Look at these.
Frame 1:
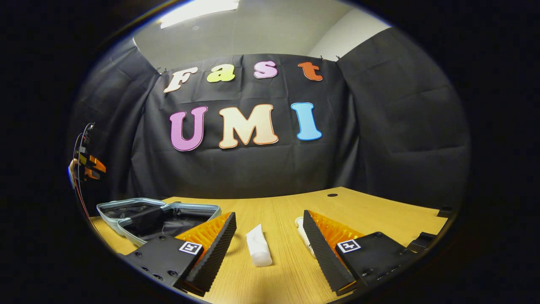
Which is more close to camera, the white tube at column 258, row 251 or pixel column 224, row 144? white tube at column 258, row 251
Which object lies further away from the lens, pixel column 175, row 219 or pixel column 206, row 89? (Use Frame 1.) pixel column 206, row 89
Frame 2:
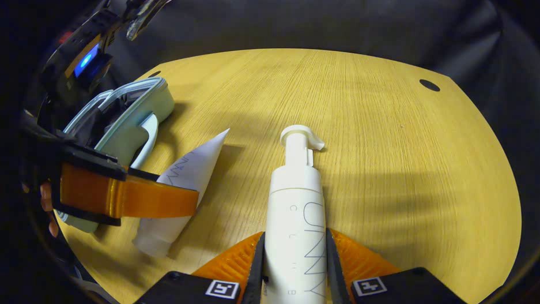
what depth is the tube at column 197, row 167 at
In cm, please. 17.4
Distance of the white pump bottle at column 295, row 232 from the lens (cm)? 11.3
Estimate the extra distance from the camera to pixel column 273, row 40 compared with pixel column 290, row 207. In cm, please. 39.7
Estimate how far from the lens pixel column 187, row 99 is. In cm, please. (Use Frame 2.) 35.6
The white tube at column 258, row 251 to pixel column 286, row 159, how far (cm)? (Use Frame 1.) 69.7
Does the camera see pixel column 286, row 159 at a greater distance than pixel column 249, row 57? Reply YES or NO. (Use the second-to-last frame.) NO
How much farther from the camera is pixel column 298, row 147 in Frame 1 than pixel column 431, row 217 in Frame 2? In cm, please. 76.3
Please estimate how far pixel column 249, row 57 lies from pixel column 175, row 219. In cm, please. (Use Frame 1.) 152.9
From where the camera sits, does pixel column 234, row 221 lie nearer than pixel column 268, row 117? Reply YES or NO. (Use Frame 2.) YES
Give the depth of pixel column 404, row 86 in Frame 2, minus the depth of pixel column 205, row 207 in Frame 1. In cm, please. -9.7
